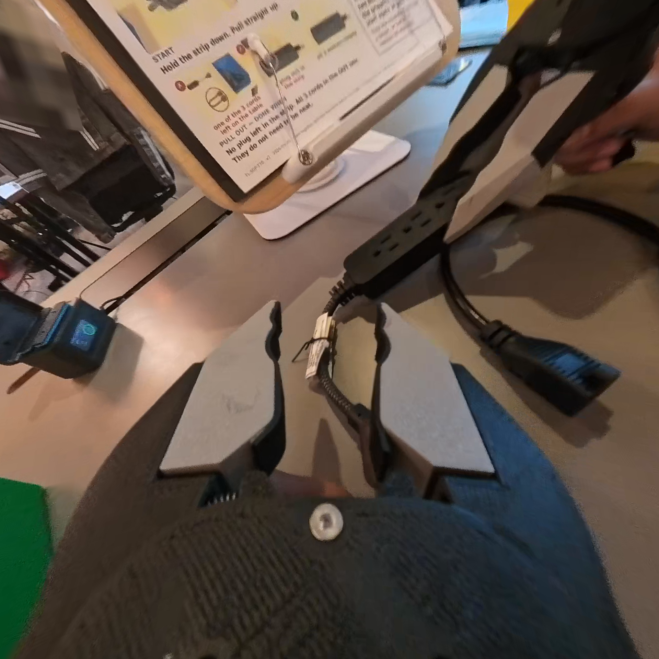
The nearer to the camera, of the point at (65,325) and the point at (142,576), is the point at (142,576).
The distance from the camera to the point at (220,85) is 8.1 inches.
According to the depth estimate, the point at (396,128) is 15.7 inches from the camera.
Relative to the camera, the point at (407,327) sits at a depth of 4.4 inches.
